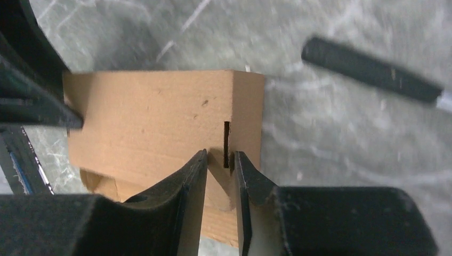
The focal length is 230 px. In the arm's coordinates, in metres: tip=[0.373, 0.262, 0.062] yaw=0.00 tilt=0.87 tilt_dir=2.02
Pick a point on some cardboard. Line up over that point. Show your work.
Cardboard: pixel (160, 114)
Going straight down, the gripper lands at: (221, 155)
Offset right in the picture ≈ -0.048 m
Offset up in the picture ≈ 0.025 m
Picture right, in the arm's axes = (cos(yaw), sin(yaw)) = (cos(0.00), sin(0.00)) = (1.000, 0.000)
Picture up, in the arm's axes = (-sin(yaw), cos(yaw)) = (0.000, 1.000)
Move = offset right × picture right + offset up × picture up = -0.048 × (1.000, 0.000) + 0.025 × (0.000, 1.000) = (-0.048, 0.025) m
Target = tip + move = (0.373, 0.262) + (-0.048, 0.025) = (0.325, 0.287) m
Length of the move = √((-0.048)² + 0.025²) = 0.054 m
Lined up already (within 0.02 m)? 0.054 ≥ 0.02, so no
